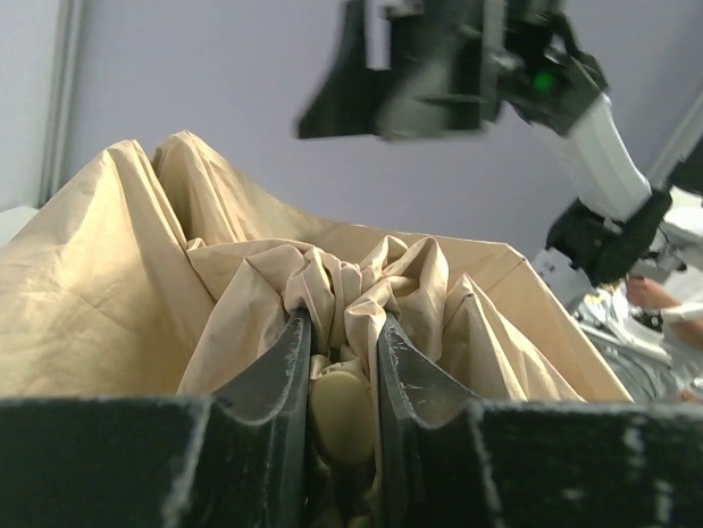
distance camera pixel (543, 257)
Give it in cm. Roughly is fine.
57 cm or so.

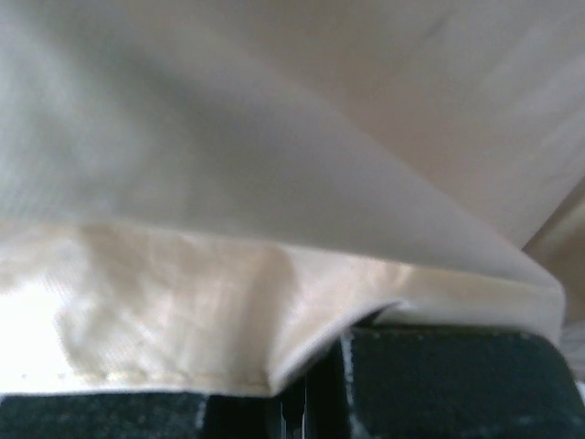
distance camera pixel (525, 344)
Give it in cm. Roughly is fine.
3 cm or so.

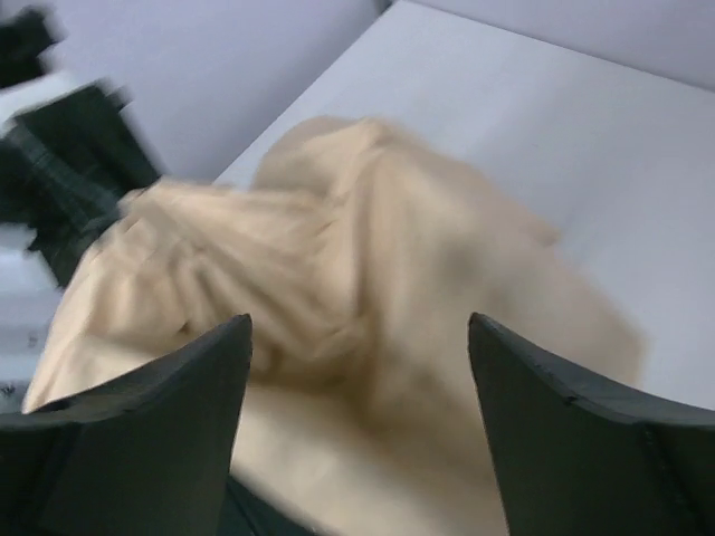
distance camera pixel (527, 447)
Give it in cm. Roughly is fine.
9 cm or so.

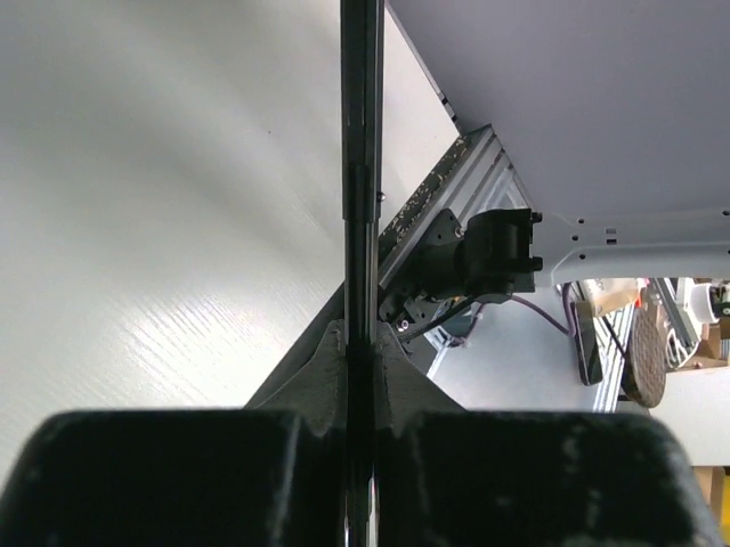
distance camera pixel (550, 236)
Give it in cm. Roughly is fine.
41 cm or so.

